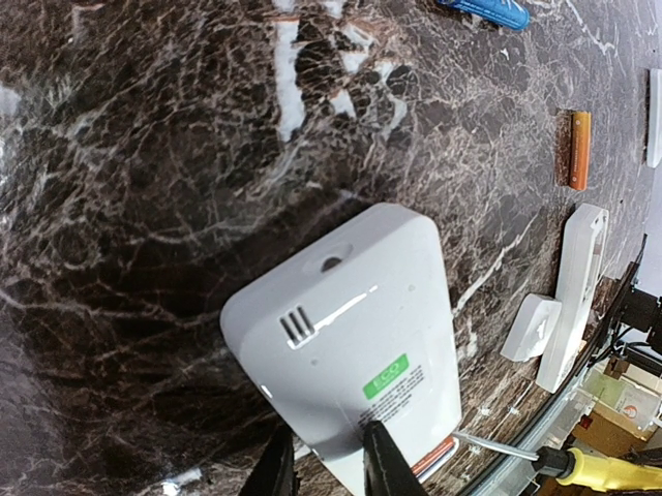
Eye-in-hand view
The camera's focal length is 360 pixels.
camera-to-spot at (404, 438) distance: 10.3 cm.
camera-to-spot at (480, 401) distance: 17.9 cm.
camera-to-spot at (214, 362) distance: 7.8 cm.
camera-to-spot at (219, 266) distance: 7.3 cm.
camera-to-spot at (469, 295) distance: 13.0 cm.
